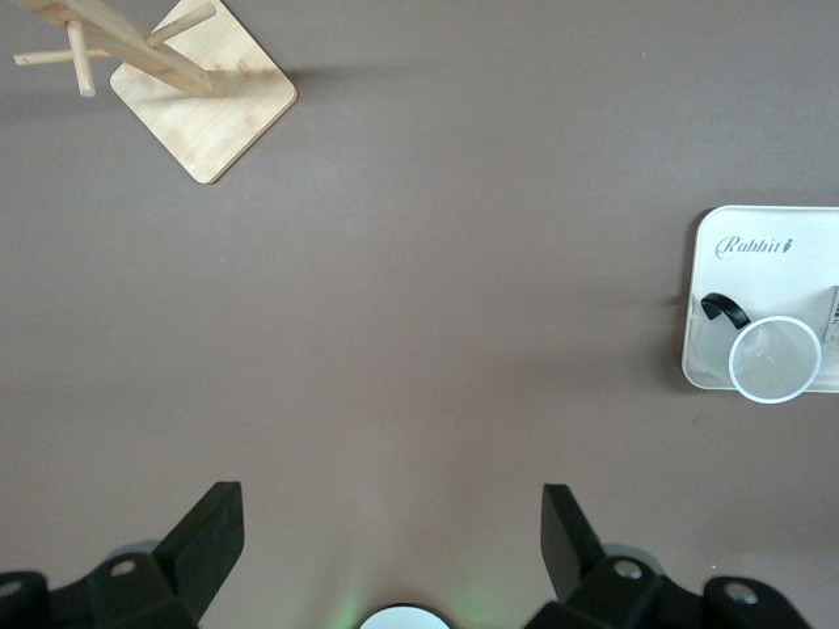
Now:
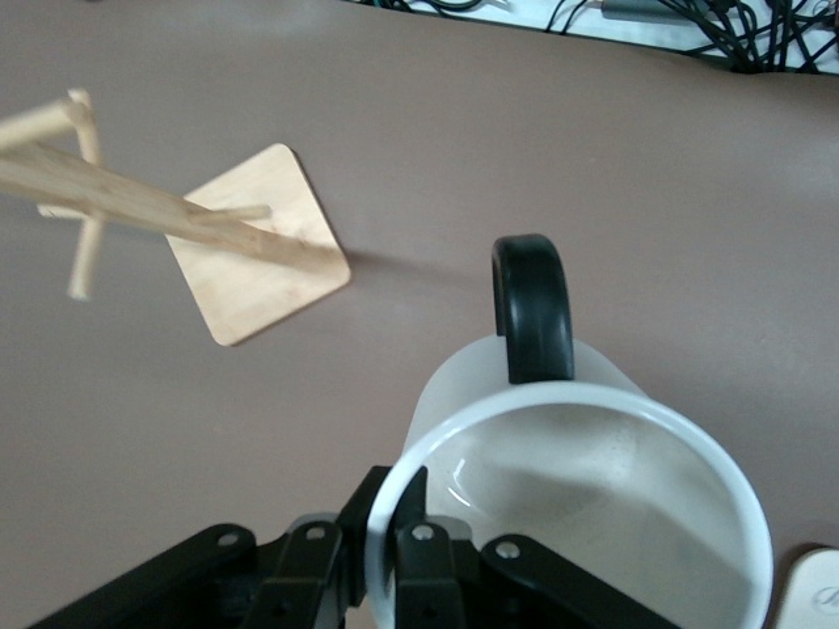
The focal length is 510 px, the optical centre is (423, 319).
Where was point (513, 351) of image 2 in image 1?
moved
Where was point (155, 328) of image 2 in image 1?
[141, 187]
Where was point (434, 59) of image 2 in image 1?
out of view
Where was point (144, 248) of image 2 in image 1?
[107, 118]
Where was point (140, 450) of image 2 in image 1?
[163, 294]
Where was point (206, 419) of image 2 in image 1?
[210, 252]
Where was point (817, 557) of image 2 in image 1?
[709, 219]
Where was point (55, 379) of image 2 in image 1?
[68, 257]
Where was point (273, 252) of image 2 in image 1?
[223, 88]
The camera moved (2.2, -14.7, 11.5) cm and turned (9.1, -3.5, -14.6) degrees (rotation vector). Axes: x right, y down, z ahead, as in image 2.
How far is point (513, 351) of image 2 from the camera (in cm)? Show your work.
Same point in image 1: it moved, so can't triangulate
Depth by eye ≈ 13.0 cm
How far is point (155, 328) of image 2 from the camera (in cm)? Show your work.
Same point in image 1: (141, 187)
Lens distortion: small
Corrected for the turn = (141, 187) rotated by (-9.1, 3.5, 14.6) degrees = (219, 214)
Shift in y = 214 − 328 = -114 px
Pixels from centre = 214 − 319 = -105 px
Depth = (focal length × move down − pixels from centre × move ahead) ÷ shift = (510 × (-14.7) − (-105) × 11.5) ÷ (-114) = (-7497 − (-1207.5)) ÷ (-114) = -6289.5 ÷ (-114) = 55.2 cm
